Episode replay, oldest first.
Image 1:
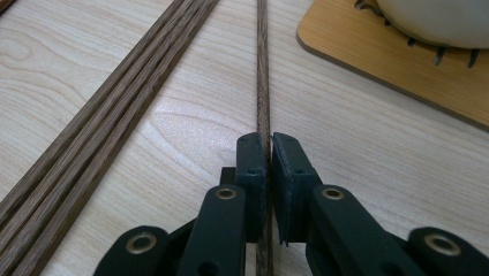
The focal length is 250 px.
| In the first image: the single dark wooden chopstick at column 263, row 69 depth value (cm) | 13 |
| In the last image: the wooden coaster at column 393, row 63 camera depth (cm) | 13 |
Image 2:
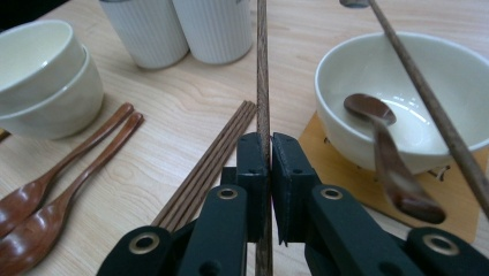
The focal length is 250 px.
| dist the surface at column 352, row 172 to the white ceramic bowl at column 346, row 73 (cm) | 9 |
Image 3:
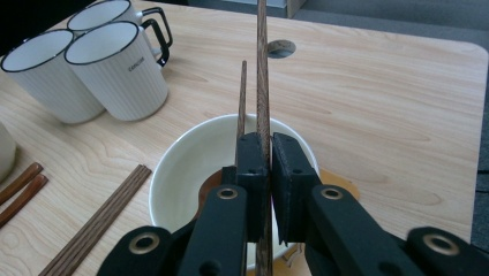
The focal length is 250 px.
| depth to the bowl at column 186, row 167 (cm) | 21 |
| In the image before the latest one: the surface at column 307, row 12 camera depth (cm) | 37 |
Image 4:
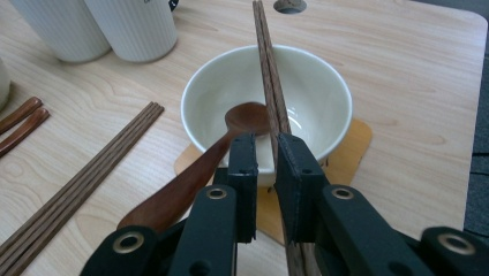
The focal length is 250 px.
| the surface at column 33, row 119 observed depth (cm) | 27 |
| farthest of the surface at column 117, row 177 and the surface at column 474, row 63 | surface at column 474, row 63 |
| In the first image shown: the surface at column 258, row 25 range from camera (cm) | 14 |
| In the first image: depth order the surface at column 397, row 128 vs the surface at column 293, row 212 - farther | surface at column 397, row 128 |
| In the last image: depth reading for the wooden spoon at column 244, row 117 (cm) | 22 |
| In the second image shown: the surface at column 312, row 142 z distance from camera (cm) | 23 |
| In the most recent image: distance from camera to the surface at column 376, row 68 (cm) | 29 |
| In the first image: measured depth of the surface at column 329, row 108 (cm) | 12 |
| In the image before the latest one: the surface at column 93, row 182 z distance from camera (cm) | 28 |
